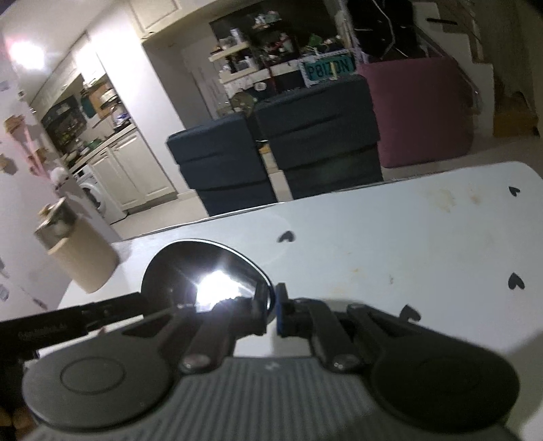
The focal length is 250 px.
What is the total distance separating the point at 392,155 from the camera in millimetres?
1513

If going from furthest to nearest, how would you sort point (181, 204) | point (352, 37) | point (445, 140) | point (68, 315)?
point (181, 204)
point (445, 140)
point (352, 37)
point (68, 315)

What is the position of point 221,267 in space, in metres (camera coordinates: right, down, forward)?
(-0.042, 0.029, 0.200)

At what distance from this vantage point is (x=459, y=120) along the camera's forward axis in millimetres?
1294

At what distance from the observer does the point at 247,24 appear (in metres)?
1.422

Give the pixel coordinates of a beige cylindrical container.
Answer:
[81, 261]

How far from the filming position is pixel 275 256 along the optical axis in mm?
384

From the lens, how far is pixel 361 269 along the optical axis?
12.28 inches

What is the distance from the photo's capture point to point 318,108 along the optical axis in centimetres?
71.3

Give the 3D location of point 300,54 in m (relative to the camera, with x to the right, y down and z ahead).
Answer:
(0.199, -1.301, 1.507)

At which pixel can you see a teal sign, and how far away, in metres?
(328,70), 1.423 metres

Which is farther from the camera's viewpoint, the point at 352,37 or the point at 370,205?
the point at 352,37

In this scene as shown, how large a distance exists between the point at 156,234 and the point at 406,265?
0.530 meters

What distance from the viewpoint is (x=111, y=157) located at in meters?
2.015

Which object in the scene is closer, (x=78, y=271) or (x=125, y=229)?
(x=78, y=271)

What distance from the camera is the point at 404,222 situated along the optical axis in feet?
1.105

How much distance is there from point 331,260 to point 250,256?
5.21 inches

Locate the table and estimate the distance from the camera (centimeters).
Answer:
[407, 244], 30.8 centimeters

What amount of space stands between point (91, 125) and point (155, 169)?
1.260m

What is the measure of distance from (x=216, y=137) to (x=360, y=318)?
0.802 meters
